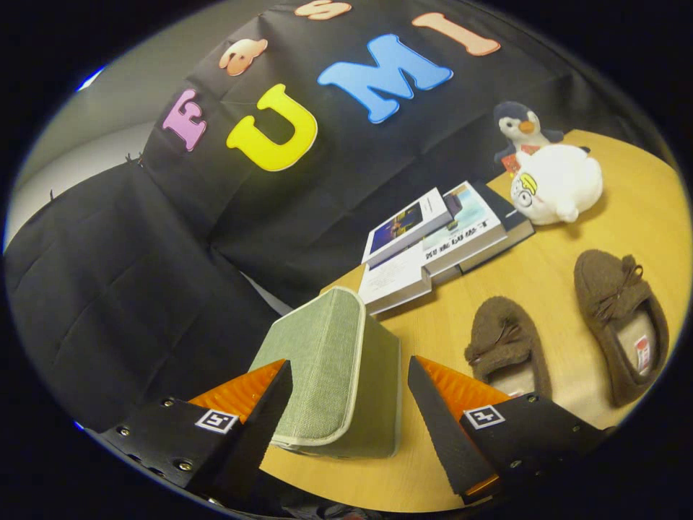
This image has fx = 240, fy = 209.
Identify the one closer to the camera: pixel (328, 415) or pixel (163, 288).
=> pixel (328, 415)
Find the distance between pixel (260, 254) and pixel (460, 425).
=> 1.054 m
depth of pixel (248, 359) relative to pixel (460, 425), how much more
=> 0.826 m
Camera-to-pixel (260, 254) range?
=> 1.018 m
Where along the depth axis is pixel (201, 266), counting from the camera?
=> 0.955 m
